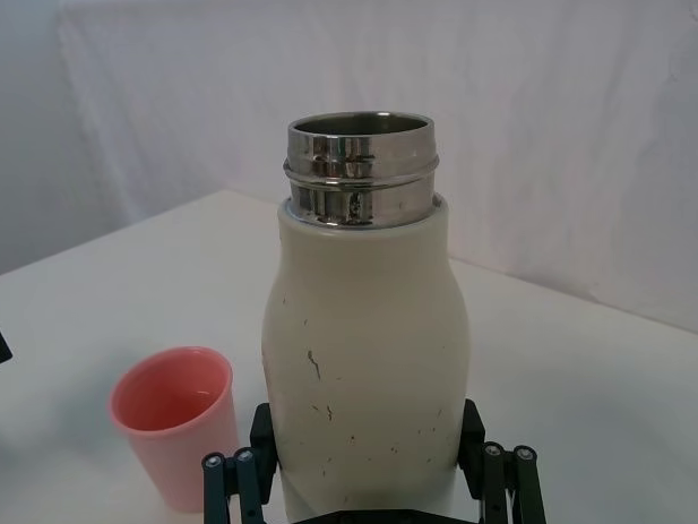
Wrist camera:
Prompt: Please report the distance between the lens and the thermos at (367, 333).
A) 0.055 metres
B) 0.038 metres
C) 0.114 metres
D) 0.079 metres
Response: C

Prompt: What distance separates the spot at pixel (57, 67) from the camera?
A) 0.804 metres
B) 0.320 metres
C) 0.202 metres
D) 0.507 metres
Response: A

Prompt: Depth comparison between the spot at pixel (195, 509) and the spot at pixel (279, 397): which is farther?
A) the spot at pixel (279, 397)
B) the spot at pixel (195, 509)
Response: B

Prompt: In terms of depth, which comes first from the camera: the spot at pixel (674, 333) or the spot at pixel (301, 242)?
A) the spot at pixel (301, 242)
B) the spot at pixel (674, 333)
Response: A

